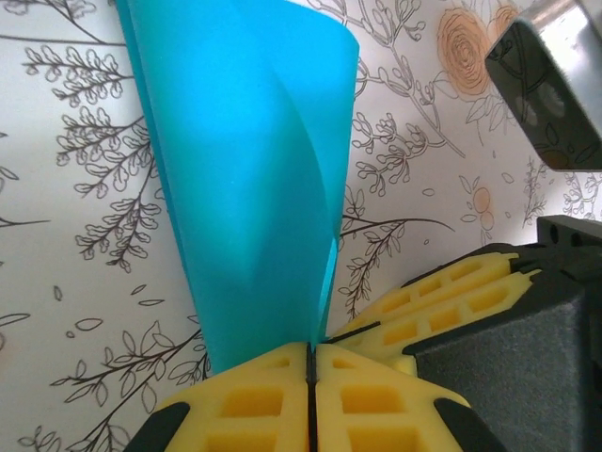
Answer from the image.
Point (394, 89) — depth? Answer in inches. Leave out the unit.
5.4

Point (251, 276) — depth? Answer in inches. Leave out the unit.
3.7

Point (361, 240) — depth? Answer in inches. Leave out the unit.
5.0

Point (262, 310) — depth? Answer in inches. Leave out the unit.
3.7

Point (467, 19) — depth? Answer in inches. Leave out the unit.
6.4

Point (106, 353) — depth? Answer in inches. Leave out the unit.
3.4

